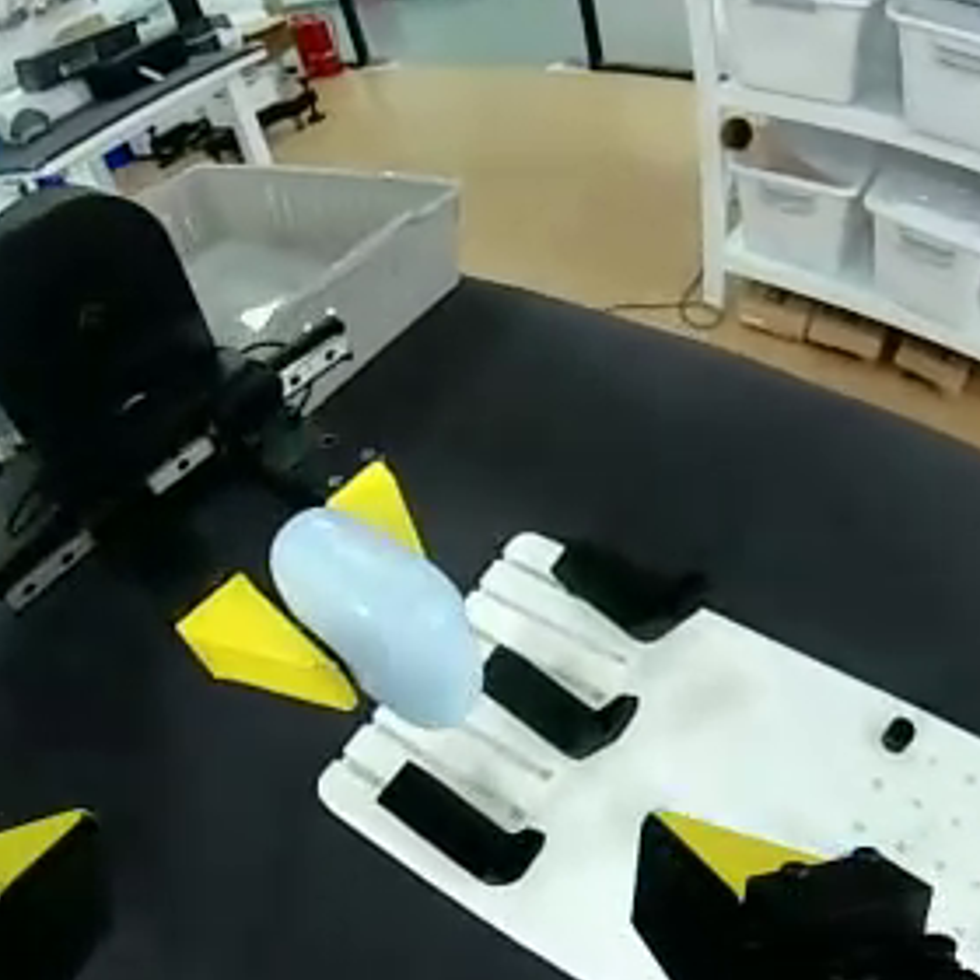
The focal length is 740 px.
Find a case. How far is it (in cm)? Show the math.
Pixel: (369, 617)
Edge pixels: (295, 518), (475, 708)
Span in pixels = sqrt((475 - 295)^2 + (708 - 518)^2) = 262 px
Real span: about 5.7 cm
Distance from the camera = focal length * real span / span in pixels = 740 * 5.7 / 262 = 16.1 cm
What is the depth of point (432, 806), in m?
0.257
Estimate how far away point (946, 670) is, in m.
0.255
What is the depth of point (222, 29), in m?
3.128
